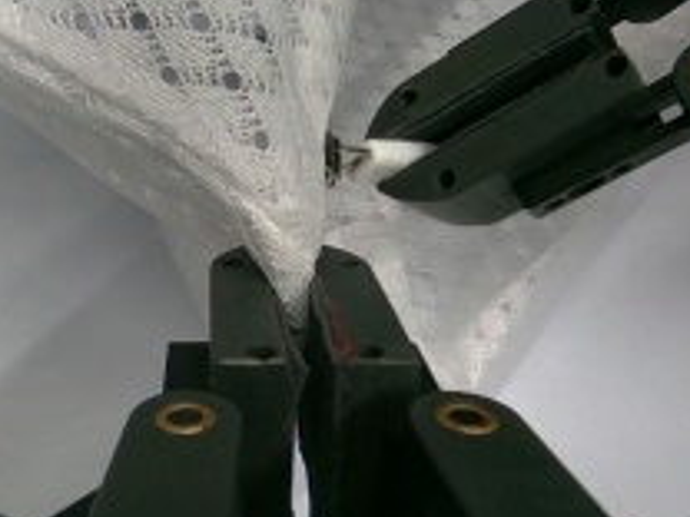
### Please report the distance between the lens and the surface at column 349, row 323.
0.079 m

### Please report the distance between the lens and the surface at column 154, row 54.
0.082 m

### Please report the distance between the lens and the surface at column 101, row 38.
0.083 m

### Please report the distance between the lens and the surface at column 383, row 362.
0.072 m

